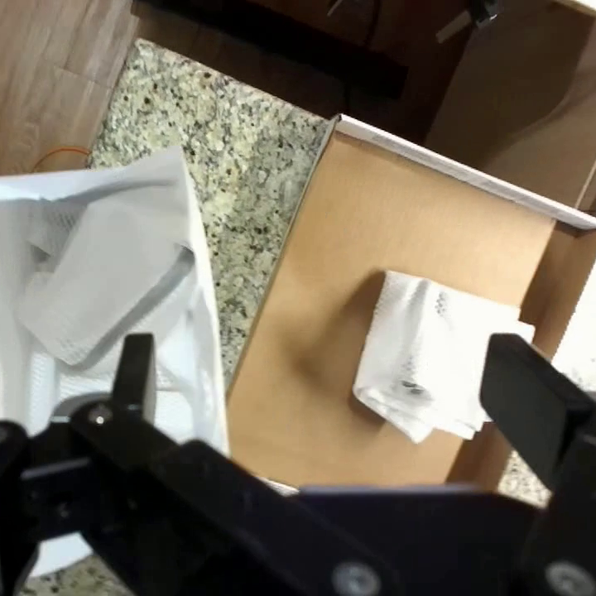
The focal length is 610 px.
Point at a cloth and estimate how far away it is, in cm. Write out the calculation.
Pixel: (425, 356)
Opposite edges: (414, 443), (463, 292)
Size in pixels = sqrt((463 - 414)^2 + (443 - 292)^2) = 159 px
Actual size: about 16.7 cm
Distance from the camera = focal length * actual size / size in pixels = 610 * 16.7 / 159 = 64.1 cm
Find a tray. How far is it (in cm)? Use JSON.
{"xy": [313, 265], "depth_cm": 66.6}
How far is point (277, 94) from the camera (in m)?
1.469
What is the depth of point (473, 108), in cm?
125.9
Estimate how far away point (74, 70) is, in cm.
141.5
